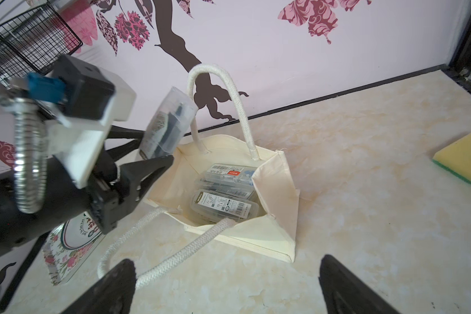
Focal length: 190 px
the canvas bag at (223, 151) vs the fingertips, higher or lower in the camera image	higher
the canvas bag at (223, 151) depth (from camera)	356 mm
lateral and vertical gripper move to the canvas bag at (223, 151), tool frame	left by 10 mm, down by 56 mm
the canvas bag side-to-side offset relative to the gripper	left by 10 mm
